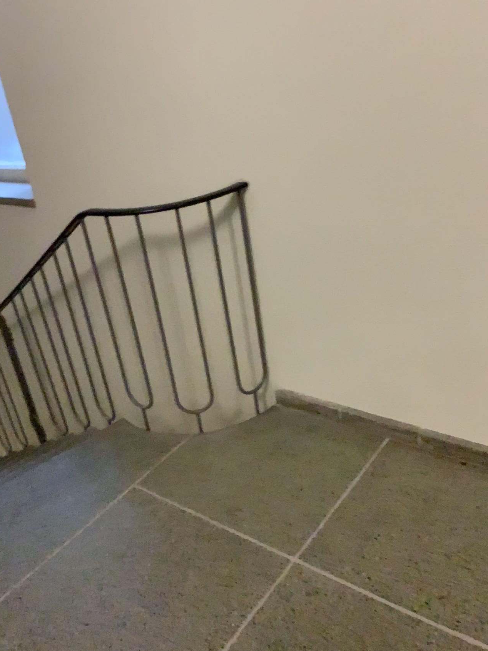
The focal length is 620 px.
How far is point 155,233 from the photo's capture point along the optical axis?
8.55ft

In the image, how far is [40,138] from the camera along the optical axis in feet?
9.18

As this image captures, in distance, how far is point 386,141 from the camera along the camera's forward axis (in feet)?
5.86

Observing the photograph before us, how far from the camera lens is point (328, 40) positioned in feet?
5.74

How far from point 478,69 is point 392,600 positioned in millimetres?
1374

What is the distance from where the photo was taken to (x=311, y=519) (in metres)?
1.92

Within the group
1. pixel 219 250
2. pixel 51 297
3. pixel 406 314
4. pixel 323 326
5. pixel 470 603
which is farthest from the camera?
pixel 51 297

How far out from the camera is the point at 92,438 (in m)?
2.57

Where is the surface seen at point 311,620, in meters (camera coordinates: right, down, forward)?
(0.17, 0.75, 1.61)

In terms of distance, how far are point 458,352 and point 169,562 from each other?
108cm

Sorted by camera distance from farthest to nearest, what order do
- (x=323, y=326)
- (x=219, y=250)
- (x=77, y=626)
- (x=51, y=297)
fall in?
1. (x=51, y=297)
2. (x=219, y=250)
3. (x=323, y=326)
4. (x=77, y=626)

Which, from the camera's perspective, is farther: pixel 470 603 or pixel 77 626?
pixel 77 626

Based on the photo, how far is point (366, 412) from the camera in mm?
2283

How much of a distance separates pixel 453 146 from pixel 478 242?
28 centimetres

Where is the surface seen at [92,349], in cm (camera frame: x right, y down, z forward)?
(-67, 10, 273)

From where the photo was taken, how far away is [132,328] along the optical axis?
2619mm

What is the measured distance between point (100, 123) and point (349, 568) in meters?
1.89

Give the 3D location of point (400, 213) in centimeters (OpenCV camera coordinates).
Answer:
(47, -34, 186)

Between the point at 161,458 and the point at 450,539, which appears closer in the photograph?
the point at 450,539

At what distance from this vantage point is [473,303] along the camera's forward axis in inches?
72.2

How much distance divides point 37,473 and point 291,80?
1670mm

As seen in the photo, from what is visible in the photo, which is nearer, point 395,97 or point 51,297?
point 395,97

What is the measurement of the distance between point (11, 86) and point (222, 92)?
124 cm
